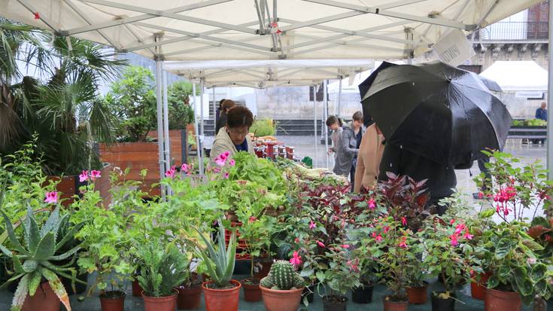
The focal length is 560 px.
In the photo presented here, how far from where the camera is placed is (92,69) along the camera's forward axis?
21.9 ft

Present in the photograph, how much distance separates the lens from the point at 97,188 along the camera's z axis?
7.00 m

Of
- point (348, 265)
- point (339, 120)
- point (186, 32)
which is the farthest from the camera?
point (339, 120)

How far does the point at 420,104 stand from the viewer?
327cm

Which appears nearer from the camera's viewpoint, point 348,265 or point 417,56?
point 348,265

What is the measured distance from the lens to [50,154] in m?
6.23

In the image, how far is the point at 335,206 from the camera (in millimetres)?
2713

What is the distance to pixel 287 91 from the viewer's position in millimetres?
31188

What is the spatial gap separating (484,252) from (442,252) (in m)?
0.18

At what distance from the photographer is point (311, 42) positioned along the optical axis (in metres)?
5.52

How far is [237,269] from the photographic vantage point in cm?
293

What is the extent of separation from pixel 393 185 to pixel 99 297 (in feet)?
4.69

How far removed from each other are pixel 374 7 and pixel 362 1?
18cm

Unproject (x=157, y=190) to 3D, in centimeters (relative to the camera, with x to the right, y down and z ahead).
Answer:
(-180, 53, 850)

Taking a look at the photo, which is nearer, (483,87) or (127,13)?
(483,87)

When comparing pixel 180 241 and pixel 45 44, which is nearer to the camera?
pixel 180 241

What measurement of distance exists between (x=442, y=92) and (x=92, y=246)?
2.09 meters

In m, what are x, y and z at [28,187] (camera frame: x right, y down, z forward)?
(-1.44, 0.18, 3.27)

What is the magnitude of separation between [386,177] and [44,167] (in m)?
3.96

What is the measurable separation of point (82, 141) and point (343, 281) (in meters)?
4.79

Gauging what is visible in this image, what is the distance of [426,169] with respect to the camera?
363 cm

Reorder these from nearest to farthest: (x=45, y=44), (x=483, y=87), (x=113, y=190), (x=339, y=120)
1. (x=113, y=190)
2. (x=483, y=87)
3. (x=45, y=44)
4. (x=339, y=120)

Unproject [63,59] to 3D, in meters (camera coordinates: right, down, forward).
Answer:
(-2.50, -1.13, 6.60)
